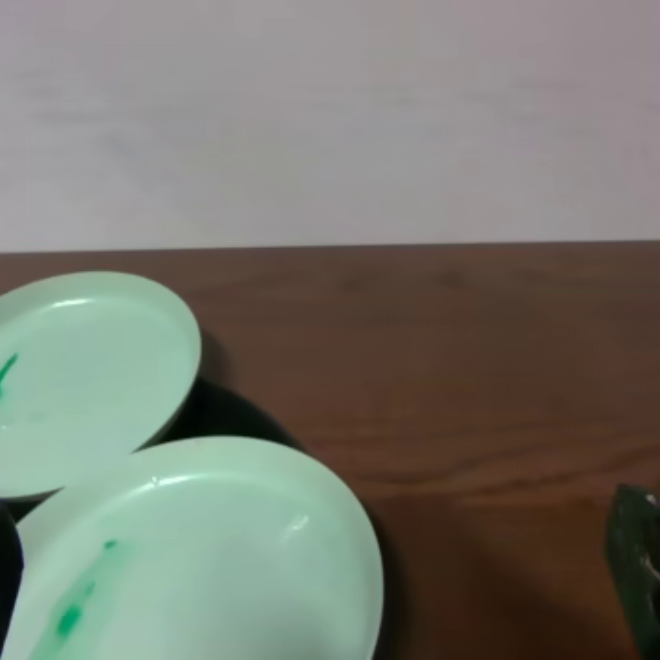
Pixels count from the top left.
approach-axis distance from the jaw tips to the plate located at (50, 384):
261 mm
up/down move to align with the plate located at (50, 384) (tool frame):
Down 121 mm
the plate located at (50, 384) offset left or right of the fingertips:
Left 160 mm
